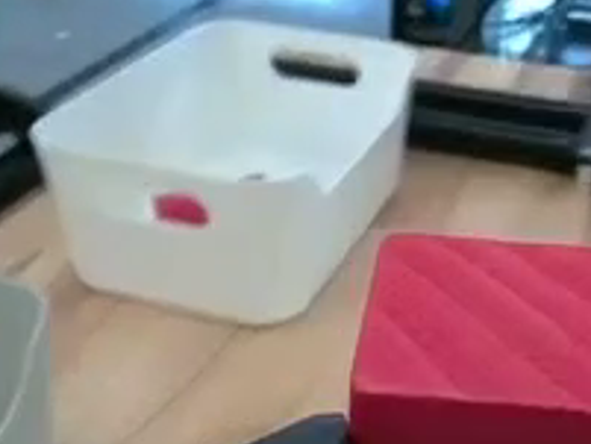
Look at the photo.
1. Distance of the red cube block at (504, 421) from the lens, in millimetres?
It's 89 millimetres away.
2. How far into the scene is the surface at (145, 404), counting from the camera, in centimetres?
It's about 41.0 centimetres away.
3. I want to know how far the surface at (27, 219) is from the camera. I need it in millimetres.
Depth: 552 millimetres.
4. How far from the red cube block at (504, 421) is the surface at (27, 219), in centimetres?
Around 49.2 centimetres, point to point.
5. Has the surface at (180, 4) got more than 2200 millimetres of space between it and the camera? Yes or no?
yes
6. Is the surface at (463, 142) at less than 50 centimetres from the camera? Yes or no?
no
